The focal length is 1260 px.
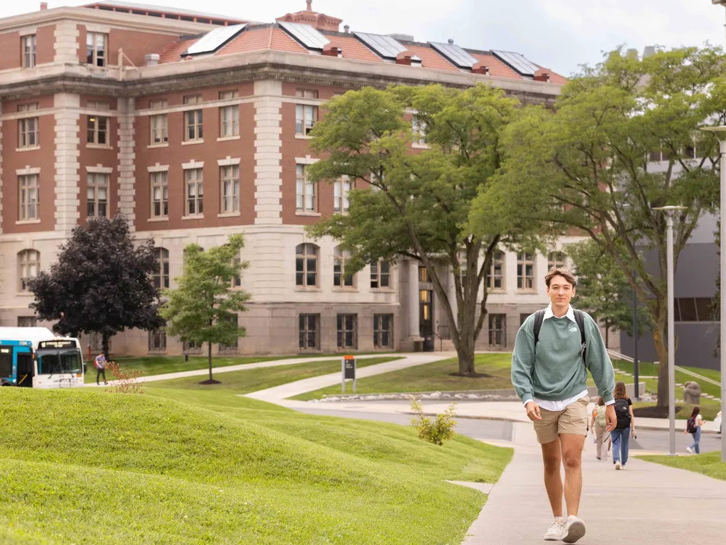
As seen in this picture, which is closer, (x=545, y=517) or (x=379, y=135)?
(x=545, y=517)

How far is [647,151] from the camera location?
43.2 meters

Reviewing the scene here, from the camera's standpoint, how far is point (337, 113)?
59420 mm

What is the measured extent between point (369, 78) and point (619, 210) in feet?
104

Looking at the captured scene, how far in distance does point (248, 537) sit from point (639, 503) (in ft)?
21.6

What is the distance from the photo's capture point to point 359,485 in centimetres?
1476

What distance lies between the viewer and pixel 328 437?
71.7ft

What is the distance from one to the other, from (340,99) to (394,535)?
1956 inches

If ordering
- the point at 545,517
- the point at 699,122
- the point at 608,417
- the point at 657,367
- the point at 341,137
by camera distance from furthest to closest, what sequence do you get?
the point at 657,367
the point at 341,137
the point at 699,122
the point at 545,517
the point at 608,417

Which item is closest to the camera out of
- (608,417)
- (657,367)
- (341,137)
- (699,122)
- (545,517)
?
(608,417)

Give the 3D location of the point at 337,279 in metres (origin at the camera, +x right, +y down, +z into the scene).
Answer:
(-1.48, 0.43, 74.84)

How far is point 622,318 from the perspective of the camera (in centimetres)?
6960

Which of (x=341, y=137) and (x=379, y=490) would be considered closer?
(x=379, y=490)

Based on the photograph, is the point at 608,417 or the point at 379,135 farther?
the point at 379,135

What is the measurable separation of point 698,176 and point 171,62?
40682 mm

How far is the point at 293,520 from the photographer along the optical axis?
10.7 metres

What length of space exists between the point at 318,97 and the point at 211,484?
201ft

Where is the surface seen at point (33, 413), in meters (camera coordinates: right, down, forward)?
(-4.19, 1.79, 16.12)

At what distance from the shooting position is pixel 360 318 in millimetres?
75390

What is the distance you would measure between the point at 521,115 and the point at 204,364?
2325 centimetres

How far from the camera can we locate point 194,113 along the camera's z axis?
74647mm

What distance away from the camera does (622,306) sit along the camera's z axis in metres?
69.4

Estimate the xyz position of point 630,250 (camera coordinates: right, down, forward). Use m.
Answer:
(9.31, -0.75, 43.86)
